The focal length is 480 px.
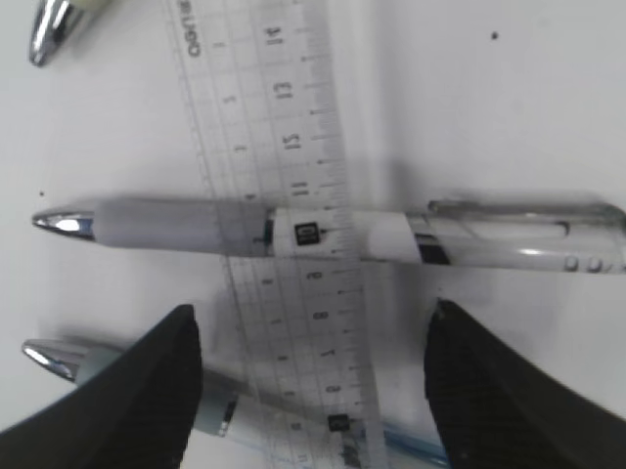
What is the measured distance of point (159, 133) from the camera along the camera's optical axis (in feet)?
0.357

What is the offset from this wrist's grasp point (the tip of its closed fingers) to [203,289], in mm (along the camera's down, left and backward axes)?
(-7, 27, 0)

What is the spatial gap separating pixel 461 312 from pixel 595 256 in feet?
0.103

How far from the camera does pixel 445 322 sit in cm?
10.3

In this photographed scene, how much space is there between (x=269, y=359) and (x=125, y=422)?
4.5 centimetres

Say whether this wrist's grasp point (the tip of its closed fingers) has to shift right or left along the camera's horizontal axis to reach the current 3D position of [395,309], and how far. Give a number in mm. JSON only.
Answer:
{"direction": "right", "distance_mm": 22}

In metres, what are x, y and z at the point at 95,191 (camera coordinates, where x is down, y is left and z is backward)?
(-0.006, 0.052, -0.114)

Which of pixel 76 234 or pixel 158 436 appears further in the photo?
pixel 76 234

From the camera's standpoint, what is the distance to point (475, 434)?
90 millimetres

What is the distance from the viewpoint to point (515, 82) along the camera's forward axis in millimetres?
102

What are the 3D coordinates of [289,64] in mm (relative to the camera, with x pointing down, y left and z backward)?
(-32, 5, -101)

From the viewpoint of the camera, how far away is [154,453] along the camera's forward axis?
0.287 feet

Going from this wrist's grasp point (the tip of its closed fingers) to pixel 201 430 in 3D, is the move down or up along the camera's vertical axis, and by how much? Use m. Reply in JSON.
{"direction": "down", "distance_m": 0.030}

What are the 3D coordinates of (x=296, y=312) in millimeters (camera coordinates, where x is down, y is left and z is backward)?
(22, 4, -110)

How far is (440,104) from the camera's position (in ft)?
0.341

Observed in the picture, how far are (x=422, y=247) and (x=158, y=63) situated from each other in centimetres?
7.0

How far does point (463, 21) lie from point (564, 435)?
0.077 meters

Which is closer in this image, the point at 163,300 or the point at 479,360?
the point at 479,360

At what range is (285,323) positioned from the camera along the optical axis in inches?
4.38

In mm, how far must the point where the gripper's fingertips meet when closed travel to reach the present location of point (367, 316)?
15

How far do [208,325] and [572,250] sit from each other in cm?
8.9

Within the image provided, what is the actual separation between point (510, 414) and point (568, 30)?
75 millimetres

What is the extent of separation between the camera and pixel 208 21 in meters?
0.099

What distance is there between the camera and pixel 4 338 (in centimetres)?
12.9

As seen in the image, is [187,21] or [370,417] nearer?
[187,21]
